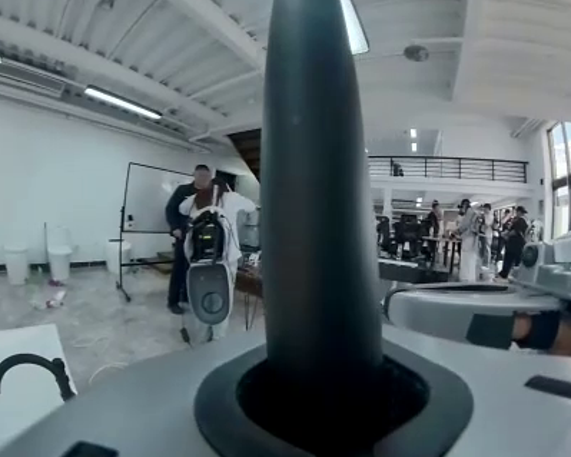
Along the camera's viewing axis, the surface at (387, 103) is 2.10 m out.
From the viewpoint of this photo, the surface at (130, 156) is 3.62 m away.
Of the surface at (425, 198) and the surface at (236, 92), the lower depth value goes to the surface at (236, 92).
